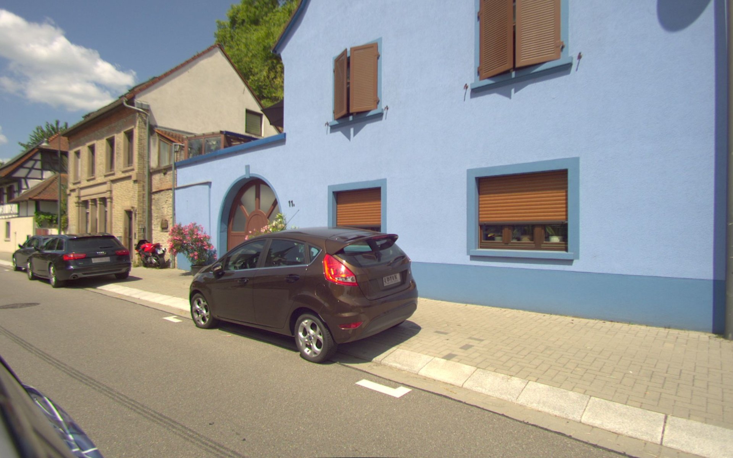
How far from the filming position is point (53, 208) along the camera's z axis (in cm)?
2610

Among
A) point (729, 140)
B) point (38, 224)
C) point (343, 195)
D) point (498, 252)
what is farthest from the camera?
point (38, 224)

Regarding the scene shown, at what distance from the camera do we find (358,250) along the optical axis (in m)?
4.28

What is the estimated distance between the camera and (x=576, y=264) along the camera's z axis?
5.71m

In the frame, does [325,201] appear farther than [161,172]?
No

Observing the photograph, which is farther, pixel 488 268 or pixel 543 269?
pixel 488 268

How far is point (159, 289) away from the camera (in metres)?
9.77

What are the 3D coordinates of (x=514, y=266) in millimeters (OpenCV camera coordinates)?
(2547, 628, 6320)

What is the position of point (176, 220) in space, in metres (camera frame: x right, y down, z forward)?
(-7.08, -0.26, 14.61)

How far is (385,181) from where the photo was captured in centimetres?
811

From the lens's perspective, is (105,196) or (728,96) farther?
(105,196)

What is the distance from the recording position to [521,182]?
21.1 ft

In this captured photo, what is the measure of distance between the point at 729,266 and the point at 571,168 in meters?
2.20

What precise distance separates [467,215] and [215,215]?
901cm

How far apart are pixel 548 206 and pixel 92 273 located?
37.4 feet

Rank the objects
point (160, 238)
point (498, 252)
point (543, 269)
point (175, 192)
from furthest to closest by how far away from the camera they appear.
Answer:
point (160, 238)
point (175, 192)
point (498, 252)
point (543, 269)

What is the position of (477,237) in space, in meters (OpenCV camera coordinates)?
(2.09, 0.17, 6.81)

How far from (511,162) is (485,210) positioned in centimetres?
91

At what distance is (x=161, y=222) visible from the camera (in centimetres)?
1555

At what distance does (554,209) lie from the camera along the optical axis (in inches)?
239

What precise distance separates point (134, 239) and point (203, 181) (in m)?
5.46

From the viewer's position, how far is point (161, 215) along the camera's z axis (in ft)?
51.0

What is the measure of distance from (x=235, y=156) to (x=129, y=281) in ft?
15.9
